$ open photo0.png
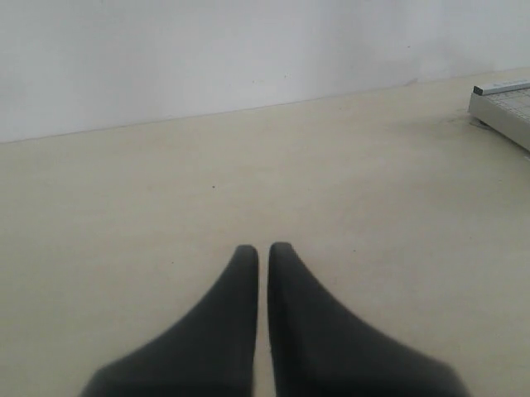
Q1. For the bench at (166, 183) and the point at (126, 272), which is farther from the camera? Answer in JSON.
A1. {"value": "bench at (166, 183)"}

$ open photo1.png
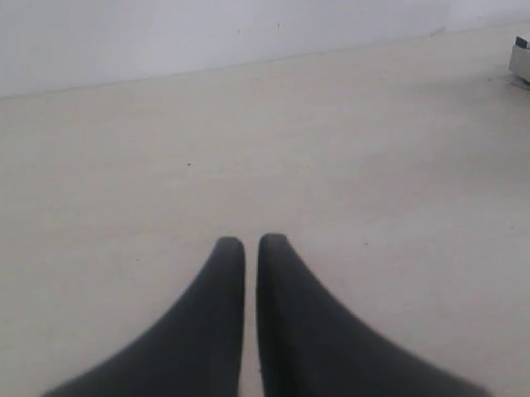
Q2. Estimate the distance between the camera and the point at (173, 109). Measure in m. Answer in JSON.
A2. {"value_m": 0.571}

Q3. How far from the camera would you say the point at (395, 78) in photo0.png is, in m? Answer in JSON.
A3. {"value_m": 0.693}

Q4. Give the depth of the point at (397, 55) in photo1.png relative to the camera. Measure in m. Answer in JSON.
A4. {"value_m": 0.647}

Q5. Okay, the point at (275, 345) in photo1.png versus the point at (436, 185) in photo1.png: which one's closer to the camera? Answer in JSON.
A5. {"value": "point at (275, 345) in photo1.png"}

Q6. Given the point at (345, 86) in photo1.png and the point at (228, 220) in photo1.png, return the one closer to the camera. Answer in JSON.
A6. {"value": "point at (228, 220) in photo1.png"}

